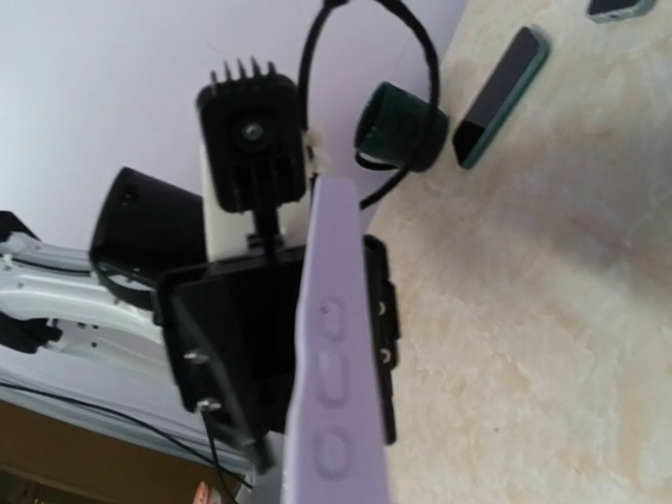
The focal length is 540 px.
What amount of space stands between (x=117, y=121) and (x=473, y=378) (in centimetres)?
59.4

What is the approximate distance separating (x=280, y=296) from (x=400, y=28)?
64.1 cm

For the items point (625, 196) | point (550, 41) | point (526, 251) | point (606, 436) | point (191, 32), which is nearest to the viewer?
point (606, 436)

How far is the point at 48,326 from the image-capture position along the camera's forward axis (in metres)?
0.466

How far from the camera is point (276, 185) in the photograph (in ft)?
0.660

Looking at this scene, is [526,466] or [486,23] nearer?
[526,466]

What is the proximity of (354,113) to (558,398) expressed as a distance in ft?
1.828

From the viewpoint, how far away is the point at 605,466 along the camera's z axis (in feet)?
0.830

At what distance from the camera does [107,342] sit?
0.502 m

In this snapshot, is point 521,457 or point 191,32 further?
point 191,32

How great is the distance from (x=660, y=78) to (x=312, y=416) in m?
0.348

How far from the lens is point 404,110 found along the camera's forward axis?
1.946 feet

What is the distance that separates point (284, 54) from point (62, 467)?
1.483 metres

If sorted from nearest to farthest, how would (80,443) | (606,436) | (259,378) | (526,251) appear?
(259,378)
(606,436)
(526,251)
(80,443)

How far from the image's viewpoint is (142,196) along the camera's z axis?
277mm

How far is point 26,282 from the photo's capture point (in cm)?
38.7

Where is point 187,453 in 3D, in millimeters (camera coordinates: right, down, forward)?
(-242, 338, 855)

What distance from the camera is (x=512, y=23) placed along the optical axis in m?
0.538

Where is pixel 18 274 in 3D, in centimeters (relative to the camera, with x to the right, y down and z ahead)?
(-24.9, 1.8, 39.0)

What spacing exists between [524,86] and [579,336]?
25.9 centimetres

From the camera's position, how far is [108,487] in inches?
61.61

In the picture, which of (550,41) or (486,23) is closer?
(550,41)

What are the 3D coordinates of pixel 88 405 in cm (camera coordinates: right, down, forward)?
(-39.9, 25.3, 82.0)
